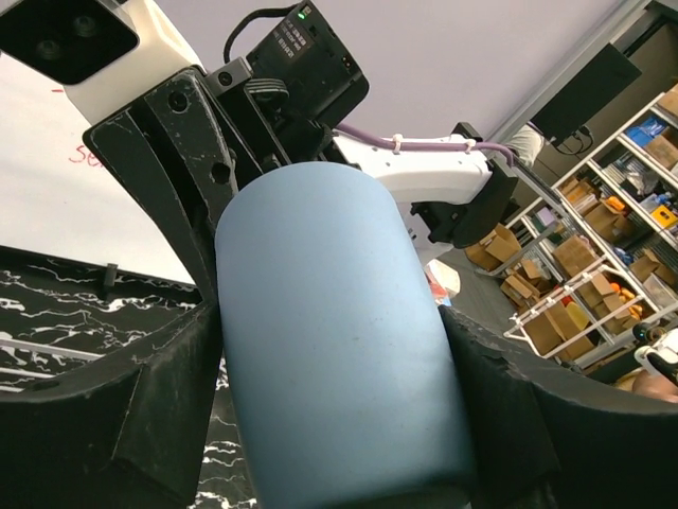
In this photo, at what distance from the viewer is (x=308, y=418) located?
0.10m

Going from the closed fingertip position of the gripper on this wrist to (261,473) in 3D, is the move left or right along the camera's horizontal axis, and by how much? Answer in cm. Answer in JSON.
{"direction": "left", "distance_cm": 1.8}

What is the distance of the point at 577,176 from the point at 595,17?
150.77 inches

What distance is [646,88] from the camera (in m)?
3.88

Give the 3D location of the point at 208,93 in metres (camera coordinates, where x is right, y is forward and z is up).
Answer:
(-0.056, 0.173, 0.069)

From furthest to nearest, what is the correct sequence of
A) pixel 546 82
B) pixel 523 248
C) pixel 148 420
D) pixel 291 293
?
pixel 523 248 → pixel 546 82 → pixel 291 293 → pixel 148 420

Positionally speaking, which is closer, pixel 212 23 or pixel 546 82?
pixel 212 23

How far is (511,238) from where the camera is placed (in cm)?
390.0

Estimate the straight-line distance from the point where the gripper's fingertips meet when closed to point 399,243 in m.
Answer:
0.04

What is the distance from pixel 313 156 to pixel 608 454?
25.4 centimetres

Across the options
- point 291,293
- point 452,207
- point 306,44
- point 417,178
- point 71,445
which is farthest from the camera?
point 452,207

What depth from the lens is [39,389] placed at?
6.9 cm

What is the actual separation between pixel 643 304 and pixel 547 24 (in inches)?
127.53

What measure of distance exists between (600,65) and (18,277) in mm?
1106

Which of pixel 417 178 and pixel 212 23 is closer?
pixel 417 178

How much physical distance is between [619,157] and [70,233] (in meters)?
4.56

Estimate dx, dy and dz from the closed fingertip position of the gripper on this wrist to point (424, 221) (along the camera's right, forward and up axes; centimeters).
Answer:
(10.5, 36.3, 6.5)

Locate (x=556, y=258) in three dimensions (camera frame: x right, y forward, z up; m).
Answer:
(1.961, 3.726, 0.002)

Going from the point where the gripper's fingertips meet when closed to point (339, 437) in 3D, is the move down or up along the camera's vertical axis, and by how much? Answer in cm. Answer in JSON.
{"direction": "down", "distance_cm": 2.1}

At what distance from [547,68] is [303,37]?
2.481 feet

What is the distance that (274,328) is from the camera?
0.356ft

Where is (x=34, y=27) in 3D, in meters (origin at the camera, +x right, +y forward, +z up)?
(-0.113, 0.151, 0.085)

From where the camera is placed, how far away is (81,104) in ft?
0.58

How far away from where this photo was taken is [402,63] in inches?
29.17

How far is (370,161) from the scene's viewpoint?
0.35 meters

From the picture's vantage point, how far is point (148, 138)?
173 mm

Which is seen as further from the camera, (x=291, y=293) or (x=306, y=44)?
(x=306, y=44)
